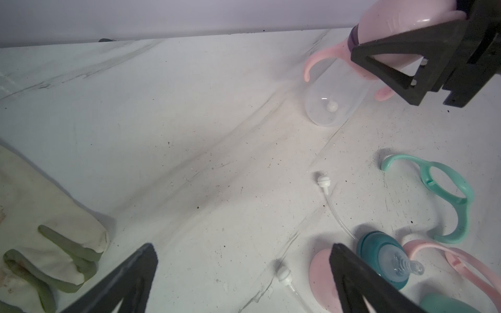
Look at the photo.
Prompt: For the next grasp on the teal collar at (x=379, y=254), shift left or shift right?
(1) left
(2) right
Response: 2

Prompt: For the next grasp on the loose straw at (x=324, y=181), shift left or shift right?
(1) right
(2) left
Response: 1

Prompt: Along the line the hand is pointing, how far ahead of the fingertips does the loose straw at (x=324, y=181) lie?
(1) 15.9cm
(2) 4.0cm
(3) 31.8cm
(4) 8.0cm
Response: 1

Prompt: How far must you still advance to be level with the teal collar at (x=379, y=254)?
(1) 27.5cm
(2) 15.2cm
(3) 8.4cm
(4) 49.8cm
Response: 3

